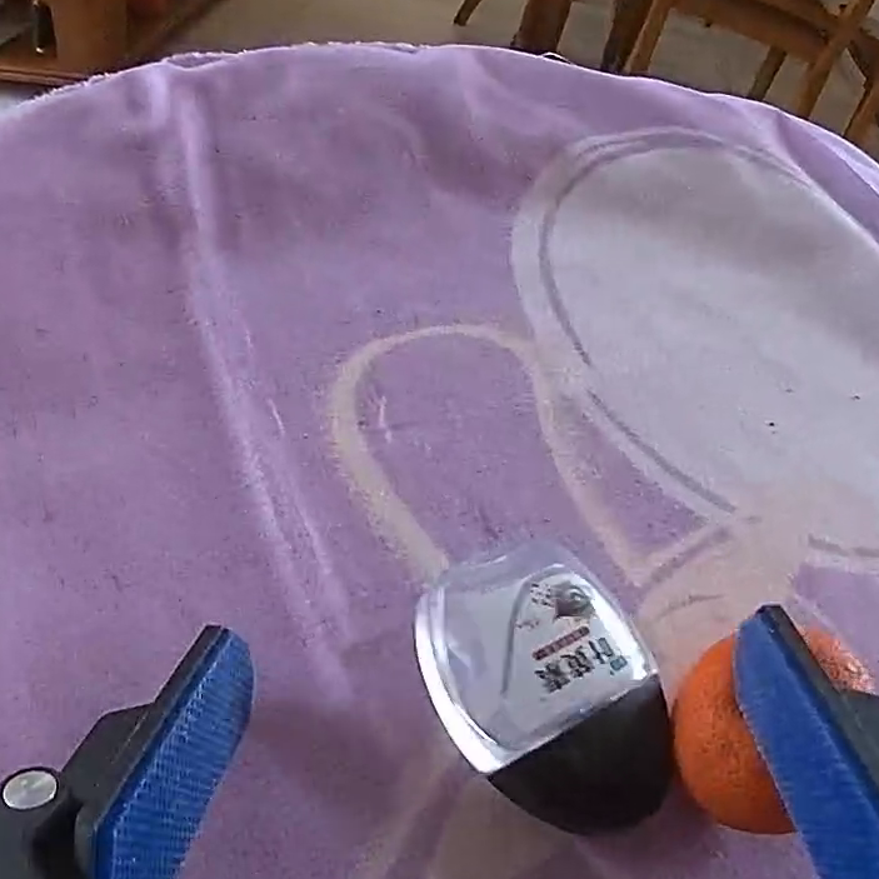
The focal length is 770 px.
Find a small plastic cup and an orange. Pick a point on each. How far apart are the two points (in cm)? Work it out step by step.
Small plastic cup: pixel (550, 710), depth ≈ 10.9 cm
Orange: pixel (709, 758), depth ≈ 10.7 cm
Gap across the image ≈ 2.6 cm
Depth gap = 10.9 - 10.7 = 0.2 cm
Total distance = sqrt(gap across the image^2 + depth gap^2) = sqrt(2.6^2 + 0.2^2) = 2.6 cm
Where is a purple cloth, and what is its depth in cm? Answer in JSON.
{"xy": [11, 477], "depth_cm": 12.6}
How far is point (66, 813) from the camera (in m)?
0.064
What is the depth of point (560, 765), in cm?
10.7
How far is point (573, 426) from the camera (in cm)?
16.6
